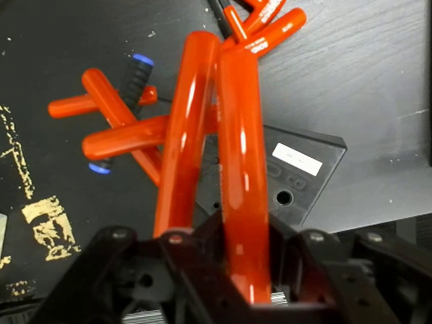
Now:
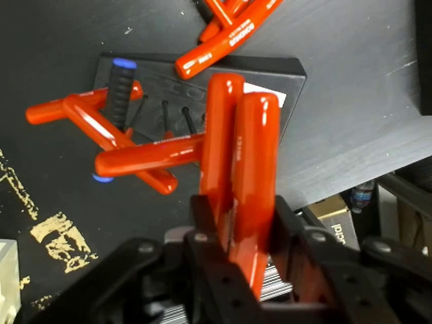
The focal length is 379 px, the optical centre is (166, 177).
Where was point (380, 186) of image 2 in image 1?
hidden
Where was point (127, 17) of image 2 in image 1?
[154, 22]
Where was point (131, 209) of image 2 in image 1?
[123, 206]
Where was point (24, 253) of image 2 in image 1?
[11, 231]
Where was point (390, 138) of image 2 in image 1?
[395, 184]
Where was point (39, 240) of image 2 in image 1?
[28, 220]
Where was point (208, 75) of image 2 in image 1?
hidden
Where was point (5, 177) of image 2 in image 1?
[12, 151]
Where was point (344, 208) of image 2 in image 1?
hidden
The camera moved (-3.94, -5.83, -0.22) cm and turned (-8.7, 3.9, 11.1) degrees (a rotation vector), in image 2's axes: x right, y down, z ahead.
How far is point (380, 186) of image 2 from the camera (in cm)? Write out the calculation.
Same point in image 1: hidden, so can't triangulate
Estimated depth ≈ 120.2 cm
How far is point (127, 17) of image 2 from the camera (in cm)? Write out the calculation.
Same point in image 1: (154, 22)
Lens distortion: small
Without the rotation = (154, 22) rotated by (8.7, -3.9, -11.1) degrees = (88, -43)
Parallax in y = -43 - 17 = -60 px
Pixels from centre = -43 - 177 = -220 px
Depth = (focal length × move down - pixels from centre × move ahead) / parallax = (379 × (-5.83) - (-220) × (-0.22)) / (-60) = (-2209.57 - 48.4) / (-60) = -2257.97 / (-60) = 37.6 cm
